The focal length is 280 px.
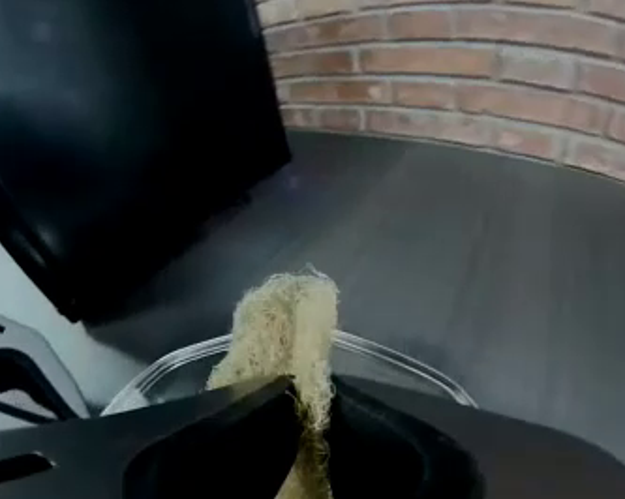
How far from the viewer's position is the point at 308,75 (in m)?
0.545

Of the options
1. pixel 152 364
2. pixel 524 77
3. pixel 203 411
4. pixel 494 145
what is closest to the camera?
pixel 203 411

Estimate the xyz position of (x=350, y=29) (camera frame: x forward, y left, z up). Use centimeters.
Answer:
(43.2, -7.0, 40.5)

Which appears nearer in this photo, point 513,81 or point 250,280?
point 250,280

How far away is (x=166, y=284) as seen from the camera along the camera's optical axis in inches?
11.82

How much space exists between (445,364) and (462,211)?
203mm

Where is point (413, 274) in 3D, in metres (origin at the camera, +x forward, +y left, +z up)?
(0.258, -0.096, -0.024)

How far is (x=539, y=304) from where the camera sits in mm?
205

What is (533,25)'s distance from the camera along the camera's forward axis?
27.2 cm

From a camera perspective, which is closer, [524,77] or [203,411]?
[203,411]

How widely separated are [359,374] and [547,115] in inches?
18.48

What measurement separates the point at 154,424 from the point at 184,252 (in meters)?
0.308

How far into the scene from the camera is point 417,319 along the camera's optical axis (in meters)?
0.222

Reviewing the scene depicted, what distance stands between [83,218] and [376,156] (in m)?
0.428

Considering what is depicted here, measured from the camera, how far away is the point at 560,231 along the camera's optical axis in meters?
0.263

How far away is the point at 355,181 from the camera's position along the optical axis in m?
0.410

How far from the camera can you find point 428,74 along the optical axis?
1.353 ft

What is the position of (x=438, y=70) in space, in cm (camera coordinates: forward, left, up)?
(39.9, -21.3, 29.9)

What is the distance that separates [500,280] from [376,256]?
12.2 cm

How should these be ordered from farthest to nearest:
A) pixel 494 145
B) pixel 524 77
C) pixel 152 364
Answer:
pixel 494 145
pixel 524 77
pixel 152 364

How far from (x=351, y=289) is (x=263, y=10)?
621 mm

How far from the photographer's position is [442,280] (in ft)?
0.813

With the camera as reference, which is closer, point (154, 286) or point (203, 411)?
point (203, 411)
